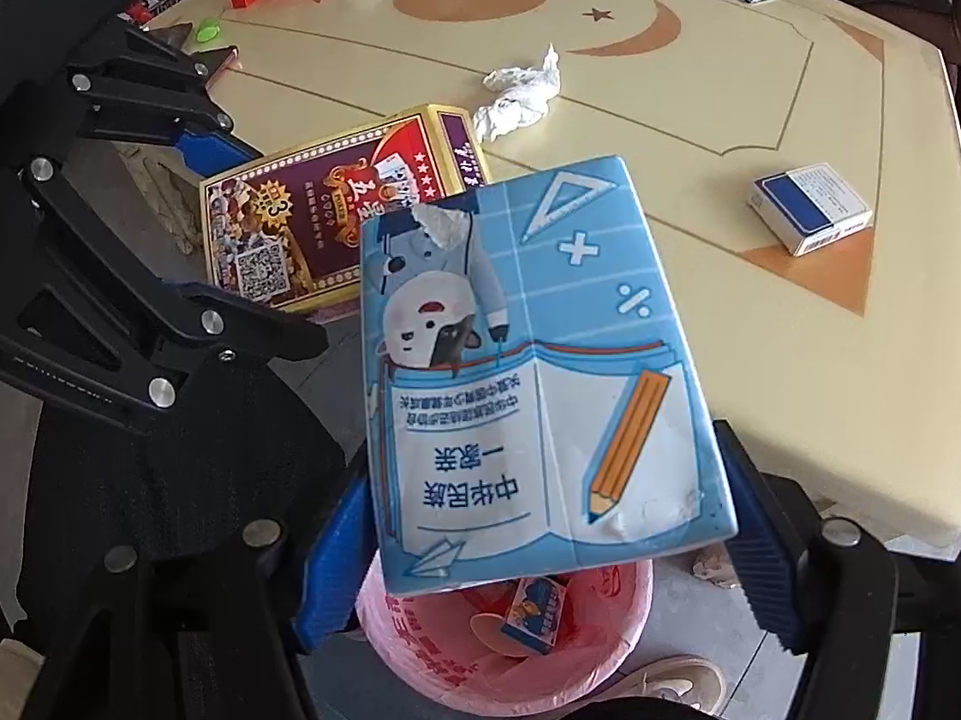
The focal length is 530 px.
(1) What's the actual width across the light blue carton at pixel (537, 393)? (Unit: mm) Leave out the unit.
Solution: 62
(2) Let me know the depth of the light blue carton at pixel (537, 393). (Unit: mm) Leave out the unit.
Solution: 91
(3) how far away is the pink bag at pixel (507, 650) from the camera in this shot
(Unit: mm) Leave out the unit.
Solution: 506
